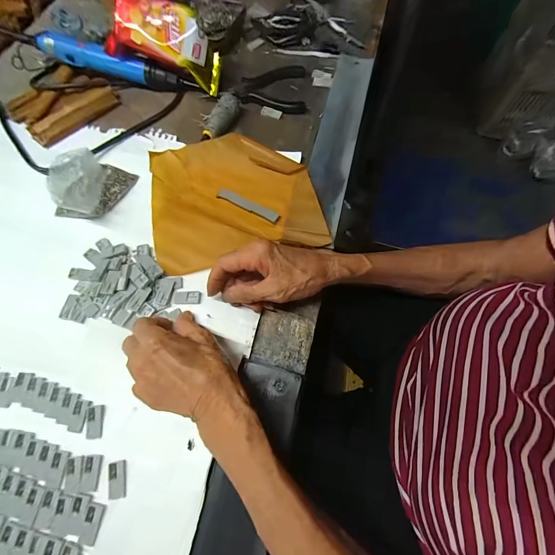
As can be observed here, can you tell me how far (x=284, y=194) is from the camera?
356 mm

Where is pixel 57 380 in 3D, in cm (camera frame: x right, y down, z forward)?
(-21.8, 10.2, 29.0)

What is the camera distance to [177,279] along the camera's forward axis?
321 millimetres

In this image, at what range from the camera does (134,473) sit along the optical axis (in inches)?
10.11

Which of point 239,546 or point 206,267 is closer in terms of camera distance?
point 239,546

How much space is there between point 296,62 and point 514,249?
1.355 ft

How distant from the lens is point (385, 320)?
1.198 ft

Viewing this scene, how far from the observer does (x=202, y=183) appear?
37.4 centimetres

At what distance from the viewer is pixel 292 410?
25.8 centimetres

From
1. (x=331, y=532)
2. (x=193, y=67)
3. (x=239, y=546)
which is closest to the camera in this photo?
(x=331, y=532)

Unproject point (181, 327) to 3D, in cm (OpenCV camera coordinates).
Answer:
(-8.9, 4.7, 27.1)

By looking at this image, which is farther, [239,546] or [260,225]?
[260,225]

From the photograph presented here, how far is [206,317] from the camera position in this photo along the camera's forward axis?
302 mm

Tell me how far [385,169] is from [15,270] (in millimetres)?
1002

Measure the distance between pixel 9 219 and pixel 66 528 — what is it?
0.34m

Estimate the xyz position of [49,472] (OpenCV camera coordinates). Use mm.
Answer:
(-201, 172, 258)

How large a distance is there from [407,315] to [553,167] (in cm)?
128.4

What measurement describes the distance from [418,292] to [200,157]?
31.7cm

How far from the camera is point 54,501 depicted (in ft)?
0.81

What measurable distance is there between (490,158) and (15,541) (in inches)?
61.24

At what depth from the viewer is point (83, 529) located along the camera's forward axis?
239 millimetres

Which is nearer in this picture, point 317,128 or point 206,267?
point 206,267

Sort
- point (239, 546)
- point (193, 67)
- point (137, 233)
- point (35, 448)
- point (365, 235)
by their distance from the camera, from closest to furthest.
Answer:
point (239, 546)
point (35, 448)
point (137, 233)
point (193, 67)
point (365, 235)
